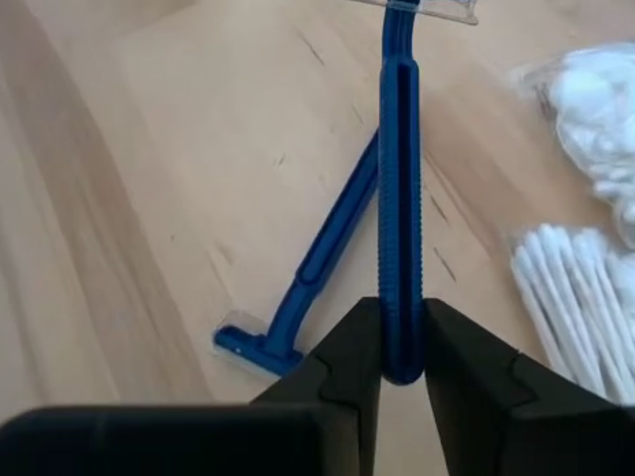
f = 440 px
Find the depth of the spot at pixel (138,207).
18.1 cm.
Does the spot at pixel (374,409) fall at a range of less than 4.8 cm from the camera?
No.
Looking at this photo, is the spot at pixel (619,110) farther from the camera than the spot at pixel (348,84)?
No.
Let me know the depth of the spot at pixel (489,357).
6.9 cm.
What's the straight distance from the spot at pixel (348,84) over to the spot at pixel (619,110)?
10.6 cm.
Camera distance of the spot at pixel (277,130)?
18.7 cm.
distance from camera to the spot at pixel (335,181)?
17.4 cm.
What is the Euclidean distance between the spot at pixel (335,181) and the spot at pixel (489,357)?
11.5 cm.
